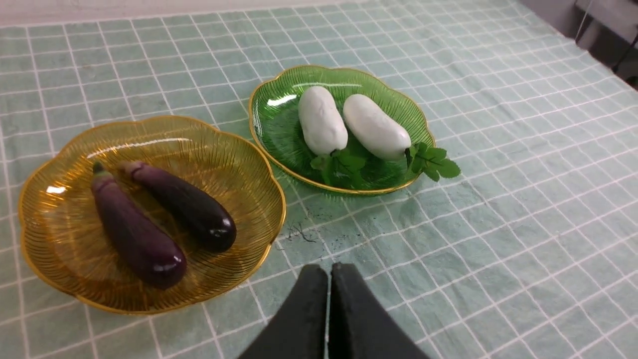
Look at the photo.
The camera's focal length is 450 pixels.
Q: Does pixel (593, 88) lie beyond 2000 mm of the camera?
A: No.
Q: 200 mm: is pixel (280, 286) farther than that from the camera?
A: Yes.
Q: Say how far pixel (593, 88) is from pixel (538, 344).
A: 597 mm.
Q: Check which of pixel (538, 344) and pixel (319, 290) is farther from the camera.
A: Pixel (538, 344).
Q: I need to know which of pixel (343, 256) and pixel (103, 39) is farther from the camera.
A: Pixel (103, 39).
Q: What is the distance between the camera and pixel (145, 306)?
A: 409 mm.
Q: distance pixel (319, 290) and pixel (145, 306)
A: 360 mm.
